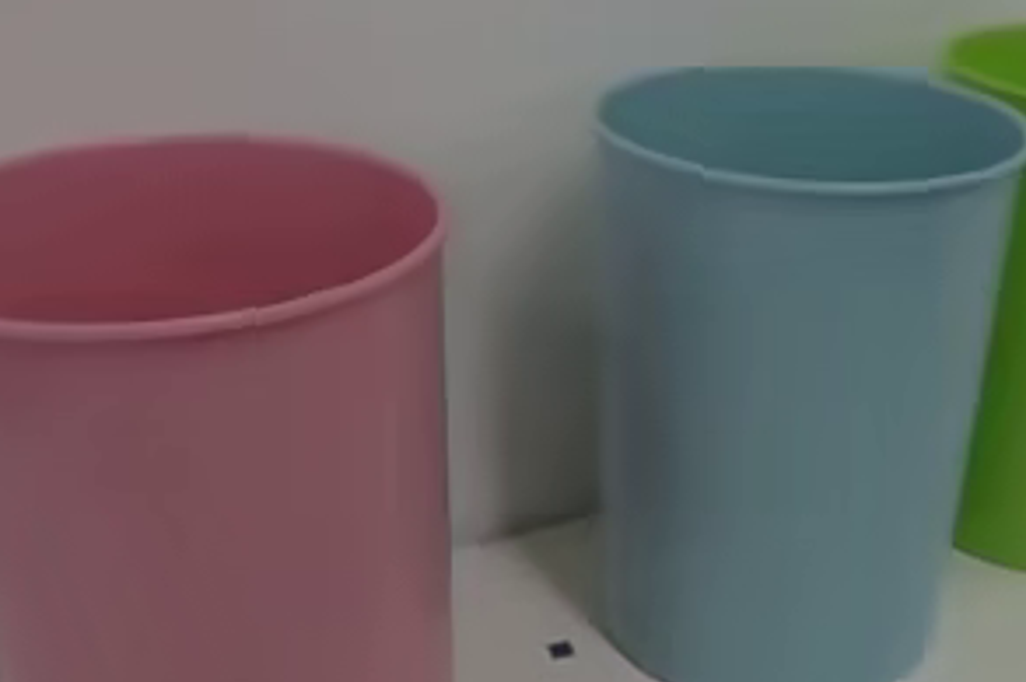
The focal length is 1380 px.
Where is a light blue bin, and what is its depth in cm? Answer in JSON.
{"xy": [796, 323], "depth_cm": 47.1}
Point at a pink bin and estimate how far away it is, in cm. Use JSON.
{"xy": [194, 470], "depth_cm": 36.2}
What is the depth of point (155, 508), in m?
0.36
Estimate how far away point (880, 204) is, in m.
0.45
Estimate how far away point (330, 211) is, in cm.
46.5
